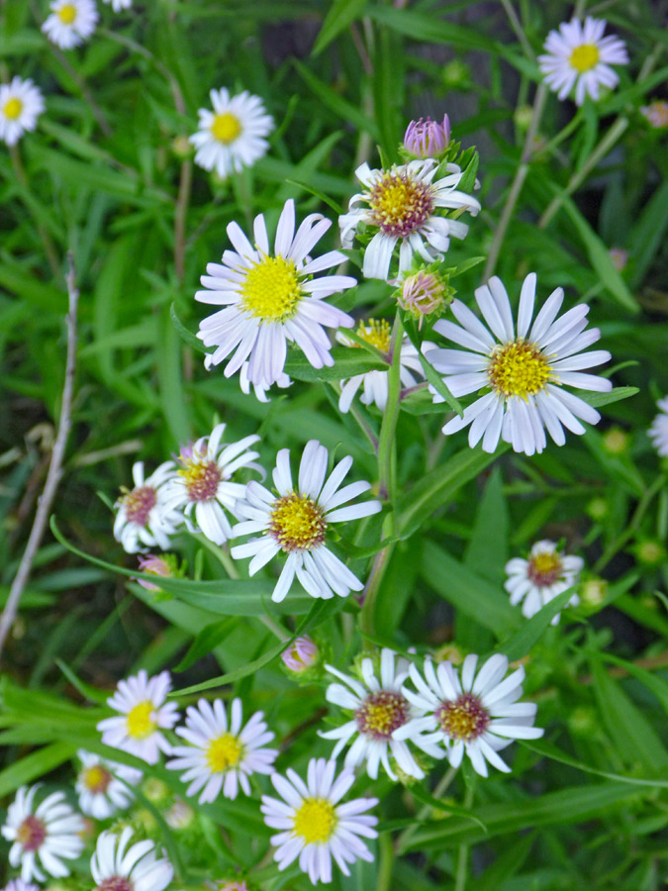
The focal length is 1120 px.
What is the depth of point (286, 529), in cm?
20.6
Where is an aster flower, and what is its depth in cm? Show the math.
Location: (272, 298)
Edges: (231, 375), (310, 215)
Size in pixels = √((310 - 231)² + (375 - 215)²) = 178 px
Real size ≈ 3.0 cm
Distance = focal length · real size / size in pixels = 1120 · 3.0 / 178 = 18.9 cm
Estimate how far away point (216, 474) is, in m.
0.232
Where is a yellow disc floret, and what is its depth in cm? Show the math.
Location: (400, 203)
Edges: (394, 168), (405, 237)
Size in pixels = √((405 - 394)² + (237 - 168)²) = 70 px
Real size ≈ 1.1 cm
Distance = focal length · real size / size in pixels = 1120 · 1.1 / 70 = 17.6 cm
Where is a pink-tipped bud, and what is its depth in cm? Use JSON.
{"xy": [424, 294], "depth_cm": 17.7}
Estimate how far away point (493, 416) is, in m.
0.194
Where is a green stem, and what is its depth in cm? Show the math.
Location: (386, 478)
Edges: (371, 633), (398, 312)
Size in pixels = √((398 - 371)² + (633 - 312)²) = 322 px
Real size ≈ 5.9 cm
Distance = focal length · real size / size in pixels = 1120 · 5.9 / 322 = 20.5 cm
